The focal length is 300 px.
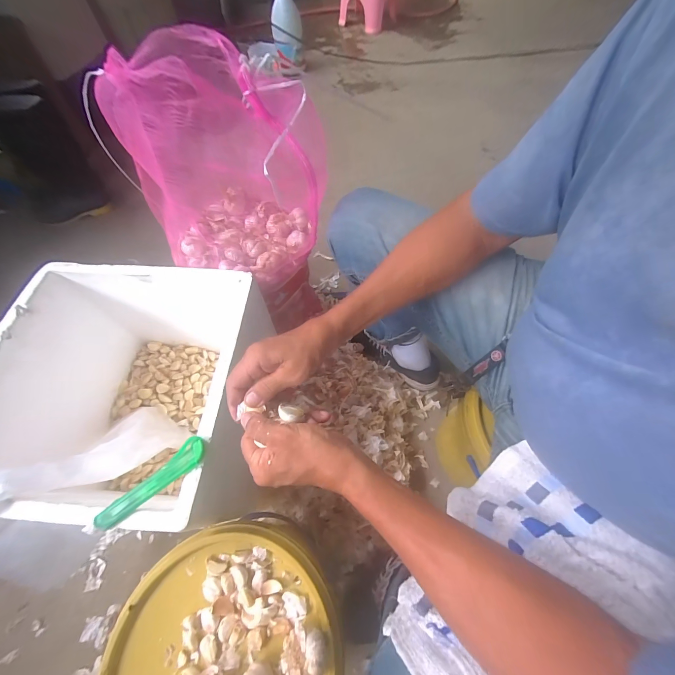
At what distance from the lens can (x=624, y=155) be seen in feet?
0.629

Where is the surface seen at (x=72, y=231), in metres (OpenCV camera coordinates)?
(-1.047, -0.418, 1.183)

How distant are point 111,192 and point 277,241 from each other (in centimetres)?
111.9

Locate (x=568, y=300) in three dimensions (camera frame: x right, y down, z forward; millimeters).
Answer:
(205, -33, 266)

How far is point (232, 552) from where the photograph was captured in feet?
1.341

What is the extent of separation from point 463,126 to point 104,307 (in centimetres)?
149.6

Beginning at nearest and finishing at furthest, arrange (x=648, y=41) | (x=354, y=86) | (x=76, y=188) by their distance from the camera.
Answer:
(x=648, y=41)
(x=76, y=188)
(x=354, y=86)

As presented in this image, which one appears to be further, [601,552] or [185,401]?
[185,401]

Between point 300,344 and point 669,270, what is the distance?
0.930ft

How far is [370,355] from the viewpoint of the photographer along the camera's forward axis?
2.685 feet

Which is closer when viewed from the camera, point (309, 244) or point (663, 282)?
point (663, 282)

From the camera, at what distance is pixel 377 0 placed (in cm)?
162.4

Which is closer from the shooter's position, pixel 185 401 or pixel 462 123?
pixel 185 401

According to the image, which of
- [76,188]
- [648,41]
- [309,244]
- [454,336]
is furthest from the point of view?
[76,188]

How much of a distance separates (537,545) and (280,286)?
56.4 cm

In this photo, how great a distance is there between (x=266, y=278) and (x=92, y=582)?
740 mm

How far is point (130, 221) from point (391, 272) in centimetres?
136.9

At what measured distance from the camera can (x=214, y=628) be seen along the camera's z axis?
36.7 centimetres

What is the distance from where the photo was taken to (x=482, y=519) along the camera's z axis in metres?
0.305

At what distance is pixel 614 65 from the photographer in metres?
0.187

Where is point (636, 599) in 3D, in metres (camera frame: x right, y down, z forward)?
(0.244, 0.214, 0.245)

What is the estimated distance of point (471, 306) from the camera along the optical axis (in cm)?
42.2

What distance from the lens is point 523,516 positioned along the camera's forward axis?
28.8 centimetres
